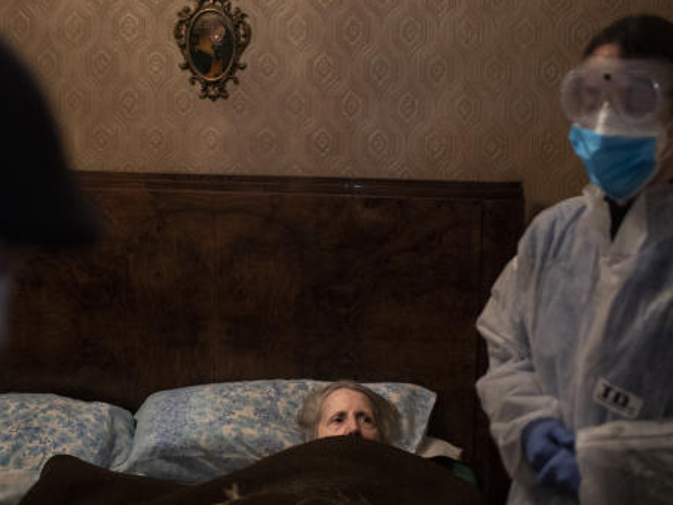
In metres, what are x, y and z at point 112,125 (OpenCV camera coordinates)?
(-0.69, -0.39, 3.12)

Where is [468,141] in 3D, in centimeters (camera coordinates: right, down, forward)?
(39, -33, 302)

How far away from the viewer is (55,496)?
7.73 ft

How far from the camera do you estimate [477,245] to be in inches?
116

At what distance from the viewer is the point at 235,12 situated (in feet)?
9.90

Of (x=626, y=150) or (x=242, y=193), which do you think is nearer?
(x=626, y=150)

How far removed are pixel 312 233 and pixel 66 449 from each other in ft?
3.03

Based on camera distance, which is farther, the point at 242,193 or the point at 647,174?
the point at 242,193

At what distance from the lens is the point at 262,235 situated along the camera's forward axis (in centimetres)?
301

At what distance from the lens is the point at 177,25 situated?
3033 millimetres

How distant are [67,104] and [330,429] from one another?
1.31 metres

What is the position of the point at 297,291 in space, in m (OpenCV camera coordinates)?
(-0.12, 0.12, 3.02)

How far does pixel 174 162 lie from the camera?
312 centimetres

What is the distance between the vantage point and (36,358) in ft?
10.2

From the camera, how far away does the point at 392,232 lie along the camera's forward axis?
2.97 m

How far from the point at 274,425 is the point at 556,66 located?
1.30 meters

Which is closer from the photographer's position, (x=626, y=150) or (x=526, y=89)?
(x=626, y=150)

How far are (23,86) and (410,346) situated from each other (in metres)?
2.40

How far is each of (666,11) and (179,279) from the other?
1595 mm

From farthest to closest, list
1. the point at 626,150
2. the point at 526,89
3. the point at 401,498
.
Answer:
the point at 526,89
the point at 401,498
the point at 626,150

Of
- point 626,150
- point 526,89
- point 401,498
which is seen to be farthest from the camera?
point 526,89

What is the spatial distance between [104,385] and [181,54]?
104 centimetres

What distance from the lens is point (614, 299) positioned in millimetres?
1507
